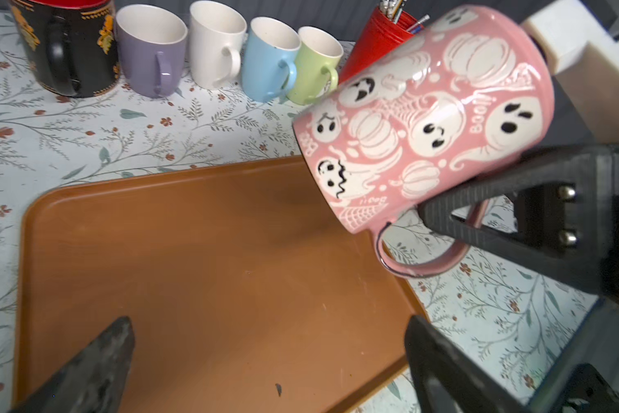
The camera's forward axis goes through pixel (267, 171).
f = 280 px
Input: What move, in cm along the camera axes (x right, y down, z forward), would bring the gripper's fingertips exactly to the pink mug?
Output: (8.7, -8.1, 3.9)
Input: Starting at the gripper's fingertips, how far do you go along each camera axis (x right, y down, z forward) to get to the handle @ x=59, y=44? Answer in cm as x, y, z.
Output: (-20.8, -17.2, 18.1)
